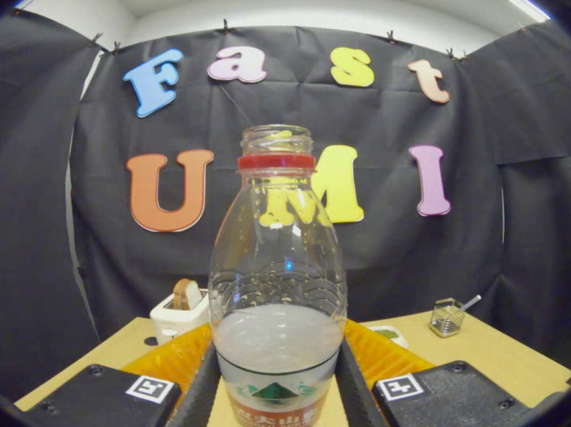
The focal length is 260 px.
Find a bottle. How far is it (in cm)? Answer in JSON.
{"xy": [276, 267], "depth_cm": 9.3}
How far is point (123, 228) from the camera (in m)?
0.746
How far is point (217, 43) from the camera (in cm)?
76.7
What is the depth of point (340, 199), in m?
0.777
